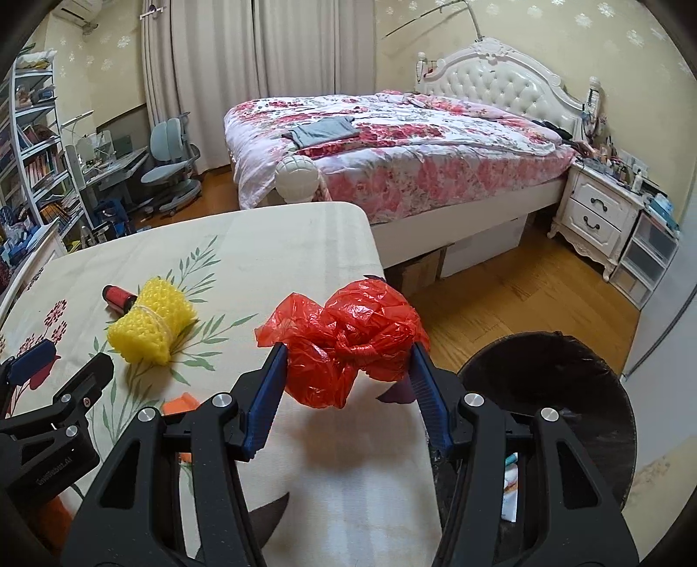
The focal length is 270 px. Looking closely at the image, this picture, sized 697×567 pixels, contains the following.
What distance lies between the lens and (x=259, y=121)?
1.01 meters

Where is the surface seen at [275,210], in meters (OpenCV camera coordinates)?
(-0.096, -0.093, 0.334)

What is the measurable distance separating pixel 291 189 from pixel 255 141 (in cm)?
35.9

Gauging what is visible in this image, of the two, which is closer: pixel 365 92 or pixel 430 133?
pixel 430 133

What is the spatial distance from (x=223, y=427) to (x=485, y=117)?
5.877ft

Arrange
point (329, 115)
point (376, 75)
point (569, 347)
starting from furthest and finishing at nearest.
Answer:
point (376, 75) > point (329, 115) > point (569, 347)

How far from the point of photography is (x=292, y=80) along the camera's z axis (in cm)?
215.5

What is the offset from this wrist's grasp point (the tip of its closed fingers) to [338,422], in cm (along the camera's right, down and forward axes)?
(-0.8, 4.6, 1.4)

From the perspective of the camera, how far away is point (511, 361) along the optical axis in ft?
0.87

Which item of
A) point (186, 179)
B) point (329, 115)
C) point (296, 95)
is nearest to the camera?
point (329, 115)

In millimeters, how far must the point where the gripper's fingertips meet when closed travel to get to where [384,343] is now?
27

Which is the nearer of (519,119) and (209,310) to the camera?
(209,310)

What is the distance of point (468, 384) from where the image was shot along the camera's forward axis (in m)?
0.23

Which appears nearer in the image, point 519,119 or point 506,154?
point 506,154

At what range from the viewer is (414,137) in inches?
27.05

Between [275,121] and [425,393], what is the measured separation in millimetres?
1207

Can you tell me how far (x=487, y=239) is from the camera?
3.679 feet

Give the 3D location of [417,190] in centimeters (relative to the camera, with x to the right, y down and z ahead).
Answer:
(18.9, -25.3, 70.3)

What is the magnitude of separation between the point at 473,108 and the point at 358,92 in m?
1.82

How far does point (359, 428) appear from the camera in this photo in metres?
0.14

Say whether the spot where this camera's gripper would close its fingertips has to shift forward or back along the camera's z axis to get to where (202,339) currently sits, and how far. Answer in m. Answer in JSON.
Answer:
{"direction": "forward", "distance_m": 0.055}

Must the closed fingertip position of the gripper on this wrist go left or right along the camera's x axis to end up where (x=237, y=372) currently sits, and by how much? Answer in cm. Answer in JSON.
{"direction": "left", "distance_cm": 7.7}

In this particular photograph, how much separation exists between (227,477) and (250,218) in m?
0.32

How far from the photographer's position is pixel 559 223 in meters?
1.29

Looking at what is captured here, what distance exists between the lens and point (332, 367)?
0.10 m

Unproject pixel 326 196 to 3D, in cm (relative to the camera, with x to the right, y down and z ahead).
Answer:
(-5.0, -17.9, 54.9)

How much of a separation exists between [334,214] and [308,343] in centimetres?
23.7
